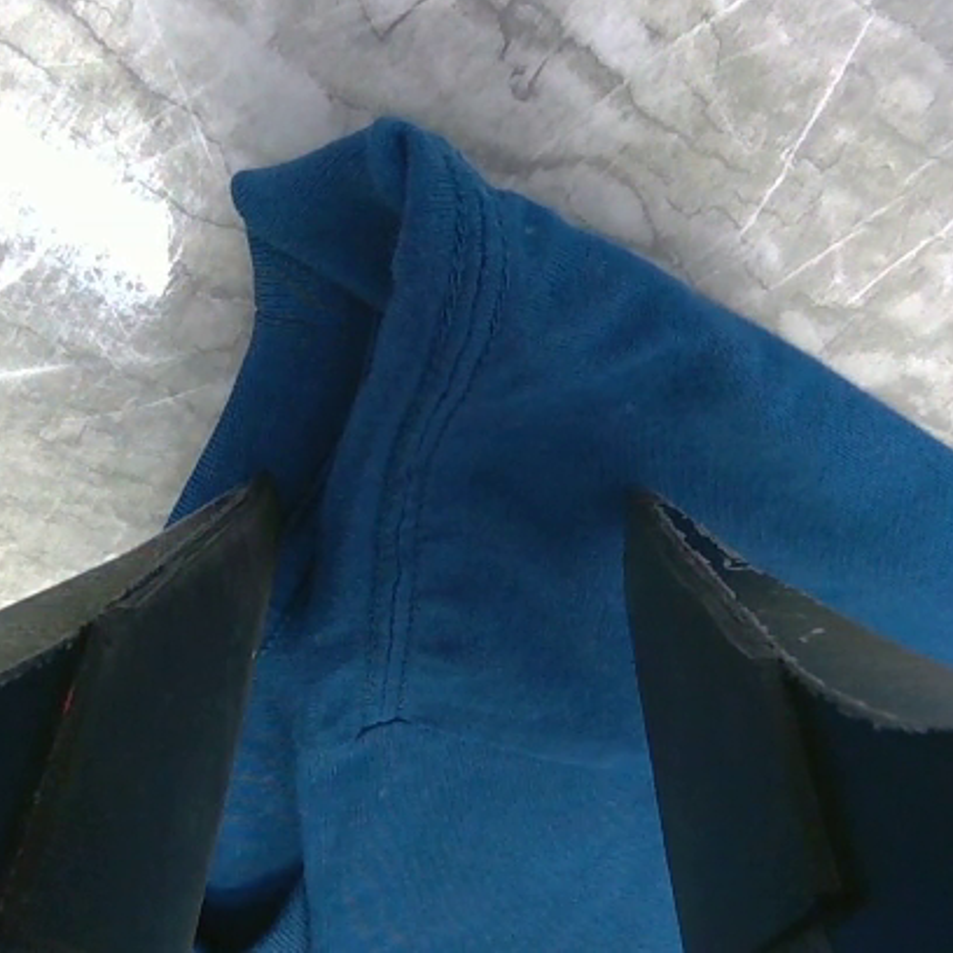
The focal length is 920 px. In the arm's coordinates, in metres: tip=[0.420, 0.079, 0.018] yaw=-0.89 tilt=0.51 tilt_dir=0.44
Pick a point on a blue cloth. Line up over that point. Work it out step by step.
Blue cloth: pixel (472, 370)
Going straight down, the gripper lands at: (445, 502)
Gap right in the image ≈ 0.004 m
Gap up in the image ≈ 0.024 m
Image right, in the arm's axes = (cos(yaw), sin(yaw)) = (cos(-0.89), sin(-0.89)) = (0.629, -0.777)
Image up, in the arm's axes = (-sin(yaw), cos(yaw)) = (0.777, 0.629)
Move = gap right × image right + gap up × image up = 0.004 × (0.629, -0.777) + 0.024 × (0.777, 0.629) = (0.021, 0.012) m
New position = tip + move = (0.420, 0.079) + (0.021, 0.012) = (0.441, 0.091) m
Distance to move = √(0.021² + 0.012²) = 0.024 m
Already lined up (within 0.02 m)? 0.024 ≥ 0.02, so no
